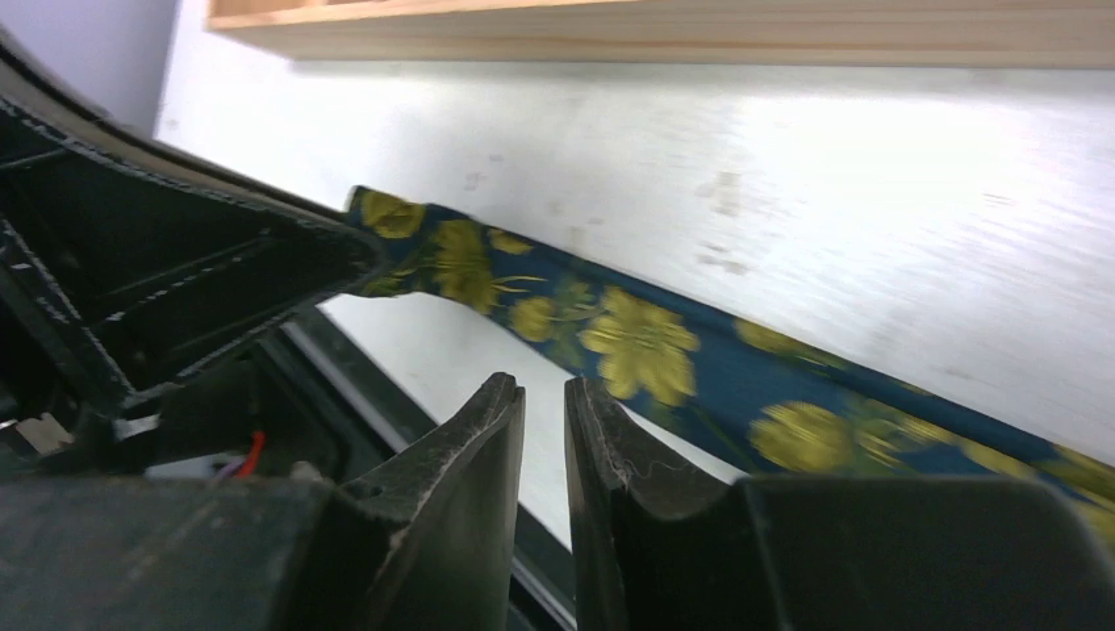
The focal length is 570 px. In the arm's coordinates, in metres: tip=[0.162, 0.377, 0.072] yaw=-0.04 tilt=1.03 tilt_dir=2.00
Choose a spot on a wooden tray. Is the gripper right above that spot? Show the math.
Wooden tray: at (1055, 33)
Where the gripper would land: (636, 368)
Offset right in the picture: about 0.106 m
Offset up in the picture: about 0.079 m
Picture right, in the arm's axes = (cos(yaw), sin(yaw)) = (cos(-0.04), sin(-0.04)) = (0.999, -0.040)
Picture up, in the arm's axes = (-sin(yaw), cos(yaw)) = (0.040, 0.999)
Move = offset right * picture right + offset up * picture up = 0.106 * (0.999, -0.040) + 0.079 * (0.040, 0.999) = (0.109, 0.075) m
New position = tip + move = (0.162, 0.377) + (0.109, 0.075) = (0.271, 0.452) m
Length of the move = sqrt(0.109^2 + 0.075^2) = 0.132 m
Lined up (within 0.02 m)? 0.132 >= 0.02, so no
